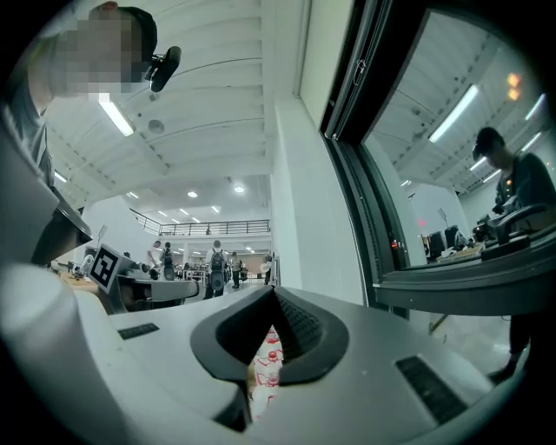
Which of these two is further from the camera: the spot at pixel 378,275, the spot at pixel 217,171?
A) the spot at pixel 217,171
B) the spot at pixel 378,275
A)
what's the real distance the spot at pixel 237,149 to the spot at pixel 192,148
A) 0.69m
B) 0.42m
A)
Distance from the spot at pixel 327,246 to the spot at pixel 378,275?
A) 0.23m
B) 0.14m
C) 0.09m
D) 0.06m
A)
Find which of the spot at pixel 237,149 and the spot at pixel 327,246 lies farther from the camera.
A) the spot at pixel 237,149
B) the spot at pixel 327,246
A)
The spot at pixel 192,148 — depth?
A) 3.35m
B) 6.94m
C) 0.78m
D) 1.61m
D)
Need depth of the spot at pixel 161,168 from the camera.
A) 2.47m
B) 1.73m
B)
